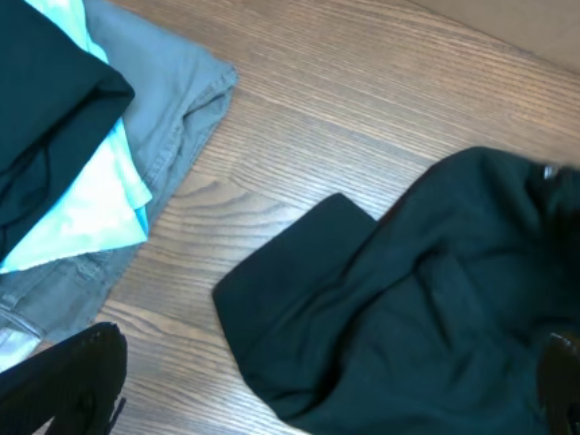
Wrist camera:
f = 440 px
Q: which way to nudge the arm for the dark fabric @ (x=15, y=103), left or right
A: left
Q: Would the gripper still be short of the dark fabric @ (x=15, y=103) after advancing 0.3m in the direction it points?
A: No.
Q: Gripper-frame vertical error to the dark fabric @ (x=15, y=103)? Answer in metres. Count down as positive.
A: -0.009
